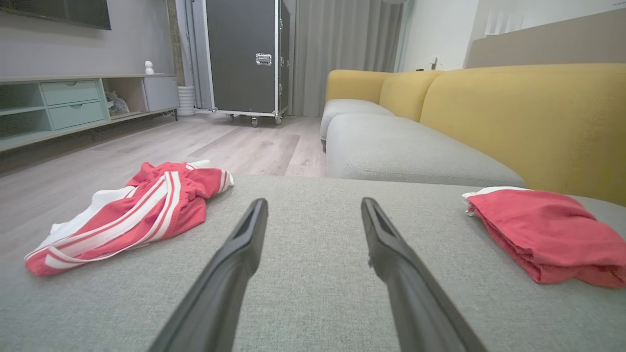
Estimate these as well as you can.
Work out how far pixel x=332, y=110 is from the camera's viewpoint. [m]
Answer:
1.87
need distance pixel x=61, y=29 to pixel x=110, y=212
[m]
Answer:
2.46
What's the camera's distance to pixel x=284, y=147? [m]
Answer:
1.99
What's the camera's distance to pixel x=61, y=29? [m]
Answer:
1.66
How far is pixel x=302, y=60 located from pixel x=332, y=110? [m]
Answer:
1.95
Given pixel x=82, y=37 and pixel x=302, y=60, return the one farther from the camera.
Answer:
pixel x=302, y=60
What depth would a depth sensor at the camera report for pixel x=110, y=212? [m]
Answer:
0.29
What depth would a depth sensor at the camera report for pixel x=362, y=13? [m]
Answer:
3.13
